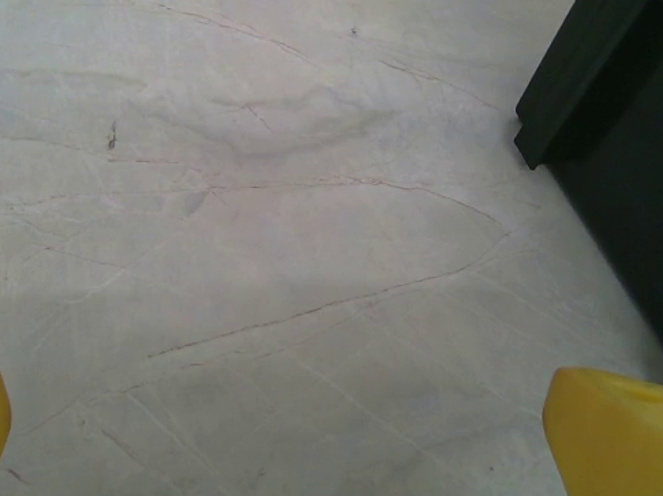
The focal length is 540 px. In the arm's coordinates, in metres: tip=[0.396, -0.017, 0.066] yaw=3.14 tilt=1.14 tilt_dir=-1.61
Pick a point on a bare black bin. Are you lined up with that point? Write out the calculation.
Bare black bin: at (617, 105)
Where the gripper would land if lowered vertically: (262, 466)
Offset right in the picture ≈ 0.101 m
Offset up in the picture ≈ 0.085 m
Picture right, in the arm's axes = (cos(yaw), sin(yaw)) = (cos(3.14), sin(3.14)) = (-1.000, 0.002)
Picture up, in the arm's axes = (-sin(yaw), cos(yaw)) = (-0.002, -1.000)
Move = offset right × picture right + offset up × picture up = 0.101 × (-1.000, 0.002) + 0.085 × (-0.002, -1.000) = (-0.101, -0.085) m
New position = tip + move = (0.396, -0.017) + (-0.101, -0.085) = (0.295, -0.102) m
Length of the move = √((-0.101)² + (-0.085)²) = 0.132 m
Lined up (within 0.02 m)? 0.132 ≥ 0.02, so no
